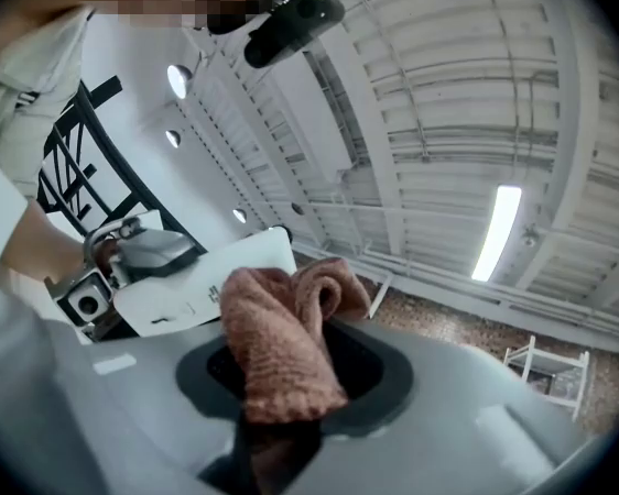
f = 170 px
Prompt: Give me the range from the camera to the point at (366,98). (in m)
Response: around 1.248 m

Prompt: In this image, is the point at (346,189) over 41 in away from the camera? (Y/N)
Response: Y

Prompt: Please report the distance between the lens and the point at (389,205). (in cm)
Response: around 198.4 cm

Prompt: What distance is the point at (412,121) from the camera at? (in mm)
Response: around 1283 mm

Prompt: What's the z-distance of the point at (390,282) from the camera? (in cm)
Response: around 272.3 cm

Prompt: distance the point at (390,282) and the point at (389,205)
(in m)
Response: around 1.399 m

